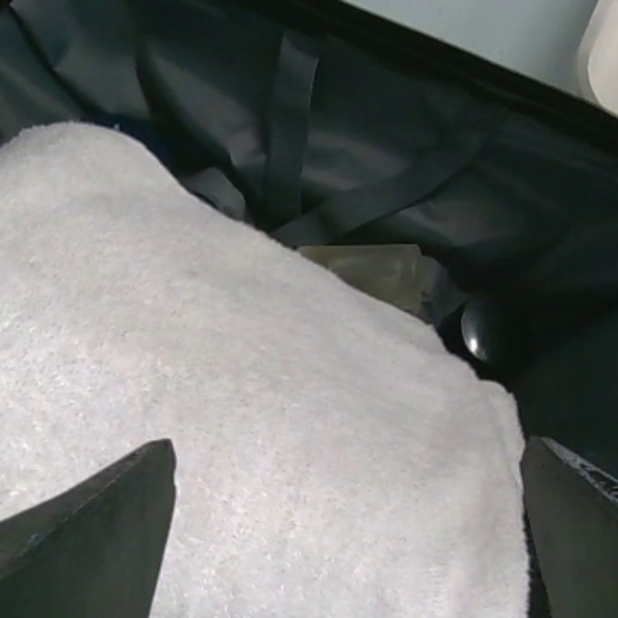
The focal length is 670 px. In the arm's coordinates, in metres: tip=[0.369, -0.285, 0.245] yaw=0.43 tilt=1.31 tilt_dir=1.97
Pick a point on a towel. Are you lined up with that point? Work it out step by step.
Towel: pixel (180, 419)
Where the gripper would land if lowered straight down: (330, 523)
Offset right in the picture ≈ -0.049 m
Offset up in the picture ≈ 0.031 m
Picture right, in the arm's axes = (cos(yaw), sin(yaw)) = (cos(0.43), sin(0.43)) = (0.909, 0.417)
Picture up, in the arm's axes = (-sin(yaw), cos(yaw)) = (-0.417, 0.909)
Move = offset right * picture right + offset up * picture up = -0.049 * (0.909, 0.417) + 0.031 * (-0.417, 0.909) = (-0.057, 0.008) m
New position = tip + move = (0.369, -0.285) + (-0.057, 0.008) = (0.312, -0.277) m
Distance to move = sqrt((-0.057)^2 + 0.008^2) = 0.058 m
Lined up (within 0.02 m)? 0.058 >= 0.02, so no
